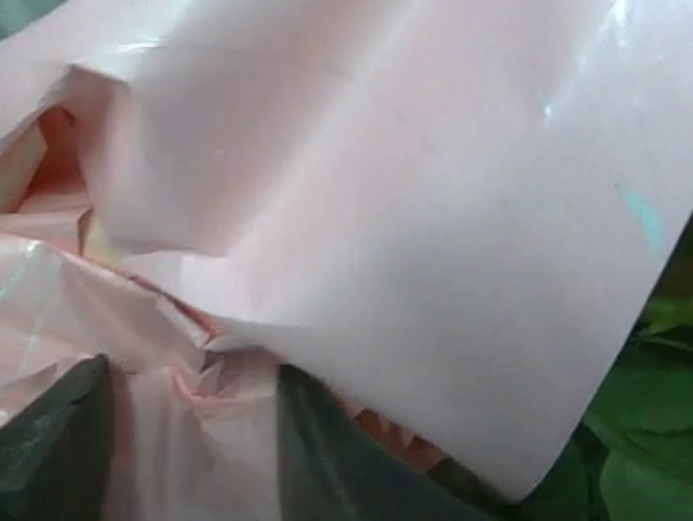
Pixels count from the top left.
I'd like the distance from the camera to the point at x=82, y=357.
Roughly 13.6 centimetres.
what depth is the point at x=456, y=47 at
Roughly 9.7 centimetres.
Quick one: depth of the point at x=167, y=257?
Roughly 11.9 centimetres.
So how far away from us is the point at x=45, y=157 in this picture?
Roughly 13.3 centimetres.
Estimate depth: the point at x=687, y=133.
Roughly 8.9 centimetres.
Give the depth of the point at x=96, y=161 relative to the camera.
Roughly 12.0 centimetres.
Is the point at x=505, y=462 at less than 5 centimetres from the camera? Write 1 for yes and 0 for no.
0
